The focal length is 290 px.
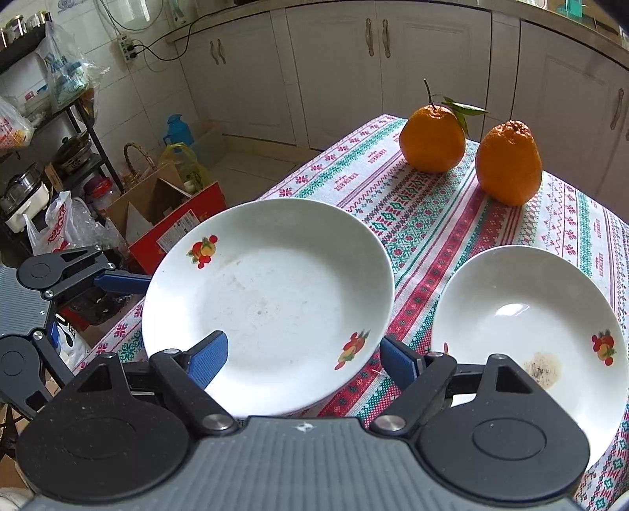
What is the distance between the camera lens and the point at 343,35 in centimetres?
77.6

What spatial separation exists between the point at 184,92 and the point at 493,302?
6.119 ft

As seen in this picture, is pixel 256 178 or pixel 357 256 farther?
pixel 256 178

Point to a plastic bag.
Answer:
(59, 232)

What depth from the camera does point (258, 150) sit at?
1.515 m

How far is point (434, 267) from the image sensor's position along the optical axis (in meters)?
0.232

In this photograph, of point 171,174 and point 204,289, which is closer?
point 204,289

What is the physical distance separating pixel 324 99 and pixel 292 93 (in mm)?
167

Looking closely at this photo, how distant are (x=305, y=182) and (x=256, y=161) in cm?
130.3

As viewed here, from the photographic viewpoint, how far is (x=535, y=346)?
0.169 meters

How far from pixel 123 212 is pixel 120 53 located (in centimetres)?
101.5

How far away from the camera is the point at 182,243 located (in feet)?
0.759

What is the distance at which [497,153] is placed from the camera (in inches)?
9.11

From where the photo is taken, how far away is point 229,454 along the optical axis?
0.045 meters

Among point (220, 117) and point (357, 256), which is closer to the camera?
point (357, 256)

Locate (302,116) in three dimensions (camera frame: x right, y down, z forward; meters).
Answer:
(-0.007, -0.682, 1.184)

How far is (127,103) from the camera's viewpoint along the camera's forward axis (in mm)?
1194

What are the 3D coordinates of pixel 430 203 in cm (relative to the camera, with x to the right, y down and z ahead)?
(13.1, -6.9, 28.1)
